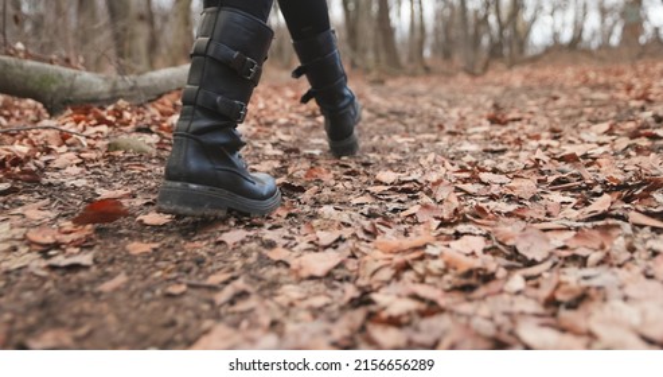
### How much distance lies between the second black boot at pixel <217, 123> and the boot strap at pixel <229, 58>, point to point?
Around 10.8 centimeters.

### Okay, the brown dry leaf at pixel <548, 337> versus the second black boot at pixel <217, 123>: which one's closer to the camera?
I'd say the brown dry leaf.

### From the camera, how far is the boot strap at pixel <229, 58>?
Around 98.9 centimeters.

